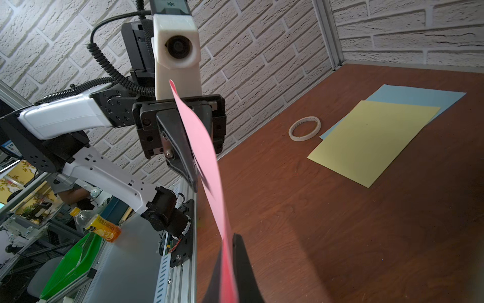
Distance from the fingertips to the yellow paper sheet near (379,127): 0.426 m.
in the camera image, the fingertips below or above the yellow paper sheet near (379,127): Below.
